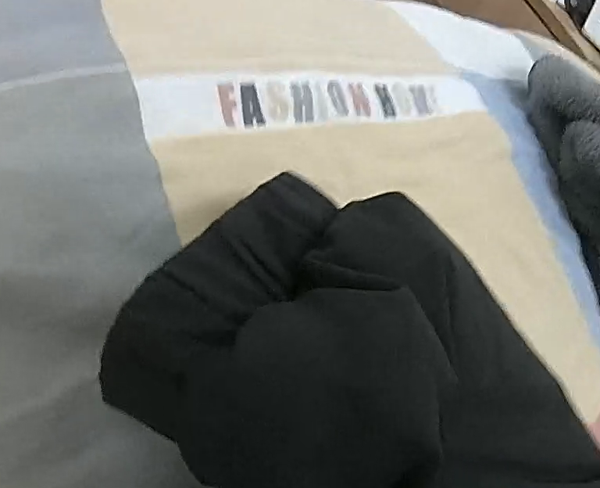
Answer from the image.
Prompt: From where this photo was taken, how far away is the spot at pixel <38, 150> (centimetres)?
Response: ~15.1 centimetres

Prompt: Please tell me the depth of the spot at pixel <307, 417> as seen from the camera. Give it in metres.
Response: ~0.083 metres

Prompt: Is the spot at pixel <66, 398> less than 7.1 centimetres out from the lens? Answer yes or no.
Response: No

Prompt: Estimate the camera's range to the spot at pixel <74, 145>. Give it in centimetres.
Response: ~16.0 centimetres

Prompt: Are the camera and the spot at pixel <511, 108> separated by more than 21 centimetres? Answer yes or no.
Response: Yes

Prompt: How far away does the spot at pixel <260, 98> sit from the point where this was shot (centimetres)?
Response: ~21.8 centimetres

